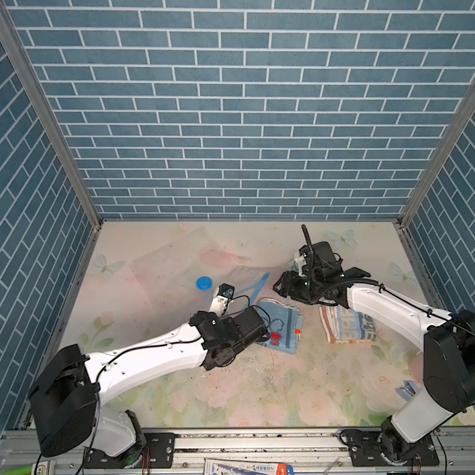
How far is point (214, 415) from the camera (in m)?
0.807
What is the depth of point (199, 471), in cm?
73.1
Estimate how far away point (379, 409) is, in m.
0.819
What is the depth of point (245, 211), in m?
1.250
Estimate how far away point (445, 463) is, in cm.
69.3
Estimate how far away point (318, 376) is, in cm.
87.2
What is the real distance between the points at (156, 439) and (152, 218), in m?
0.777
